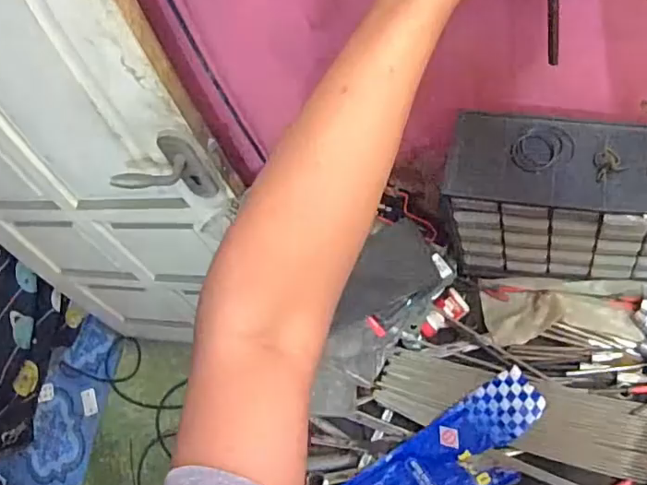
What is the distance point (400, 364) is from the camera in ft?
2.33

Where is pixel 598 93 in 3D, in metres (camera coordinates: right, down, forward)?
(0.318, -0.173, 0.592)

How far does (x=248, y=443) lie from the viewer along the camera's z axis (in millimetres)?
262

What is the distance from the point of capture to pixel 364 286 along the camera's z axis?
2.407 feet

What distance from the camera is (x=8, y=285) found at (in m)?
1.56

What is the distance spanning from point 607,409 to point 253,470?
0.53m

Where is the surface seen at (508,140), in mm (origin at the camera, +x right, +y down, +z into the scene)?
(205, -113, 604)

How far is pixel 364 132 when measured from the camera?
32.0 centimetres

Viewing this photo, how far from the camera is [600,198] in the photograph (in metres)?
0.55

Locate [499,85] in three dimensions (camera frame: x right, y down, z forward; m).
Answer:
(0.207, -0.188, 0.638)

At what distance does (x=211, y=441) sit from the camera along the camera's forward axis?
26.6 cm

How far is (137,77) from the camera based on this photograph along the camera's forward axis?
684 mm

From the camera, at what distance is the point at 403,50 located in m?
0.32
